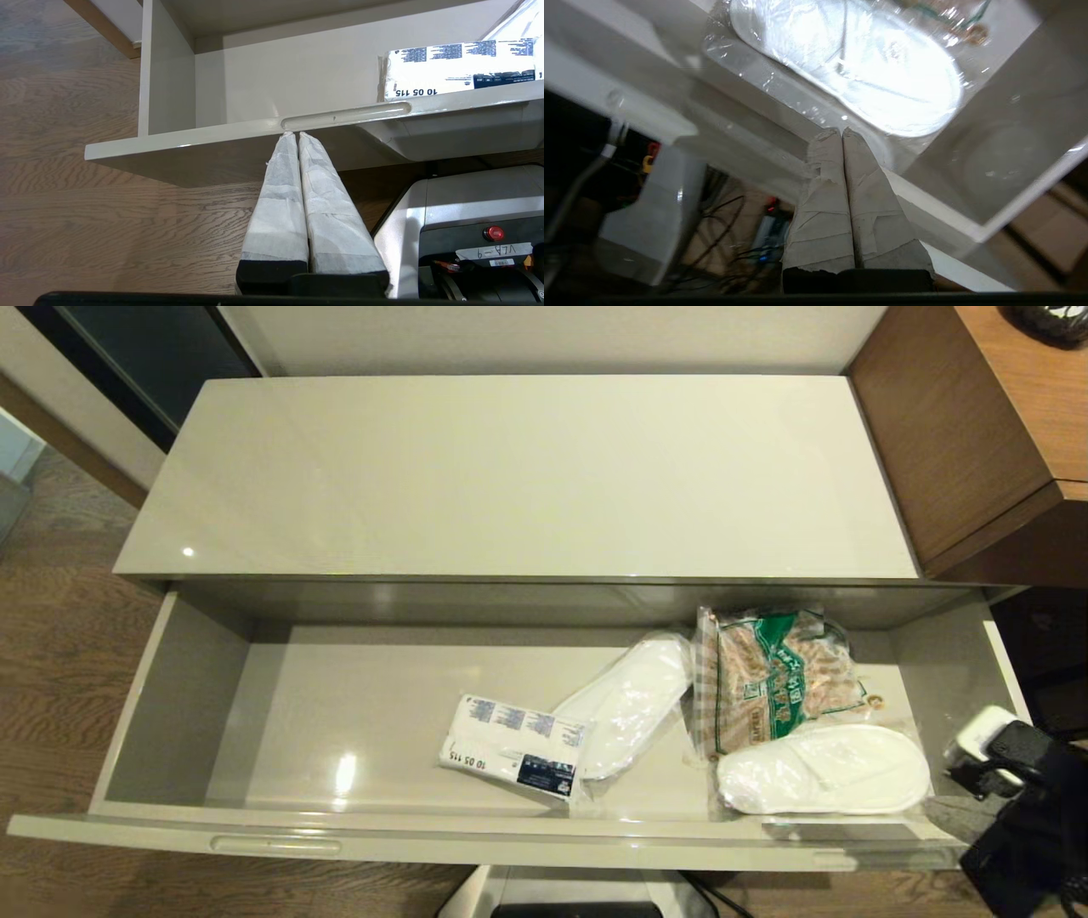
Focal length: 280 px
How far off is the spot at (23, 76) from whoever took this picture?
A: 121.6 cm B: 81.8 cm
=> A
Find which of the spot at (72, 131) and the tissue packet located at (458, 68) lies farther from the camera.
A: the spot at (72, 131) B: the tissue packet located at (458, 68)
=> A
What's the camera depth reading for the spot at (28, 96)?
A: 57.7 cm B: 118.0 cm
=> B
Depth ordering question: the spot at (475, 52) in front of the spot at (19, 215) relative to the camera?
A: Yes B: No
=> A
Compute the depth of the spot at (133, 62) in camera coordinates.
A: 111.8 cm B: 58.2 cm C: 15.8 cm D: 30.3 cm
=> A
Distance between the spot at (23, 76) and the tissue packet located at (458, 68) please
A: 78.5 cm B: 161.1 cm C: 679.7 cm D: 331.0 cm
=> B
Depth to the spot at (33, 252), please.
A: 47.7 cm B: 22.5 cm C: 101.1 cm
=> C
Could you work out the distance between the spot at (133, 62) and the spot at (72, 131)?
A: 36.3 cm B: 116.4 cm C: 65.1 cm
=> A
